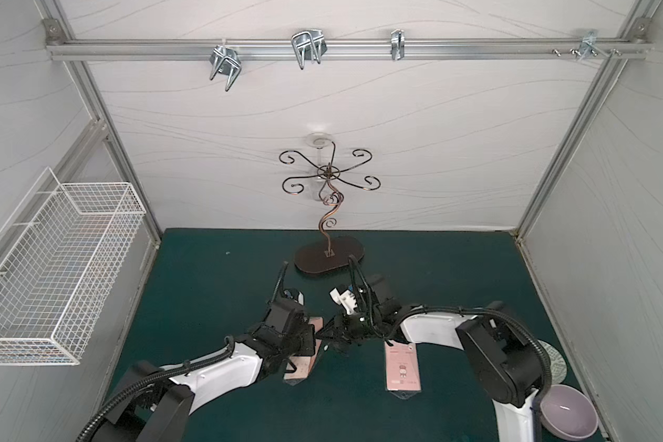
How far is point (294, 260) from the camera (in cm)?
114.9
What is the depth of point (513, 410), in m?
0.564
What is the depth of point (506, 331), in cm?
59.9
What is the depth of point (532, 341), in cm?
50.1
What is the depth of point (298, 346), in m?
0.797
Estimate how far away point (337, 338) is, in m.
0.866
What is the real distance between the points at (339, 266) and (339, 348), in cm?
25.7
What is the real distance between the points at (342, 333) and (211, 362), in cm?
35.1
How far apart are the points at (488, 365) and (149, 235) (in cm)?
108.4
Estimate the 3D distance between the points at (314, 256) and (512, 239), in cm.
64.4
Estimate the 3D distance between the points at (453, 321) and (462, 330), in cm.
5.1
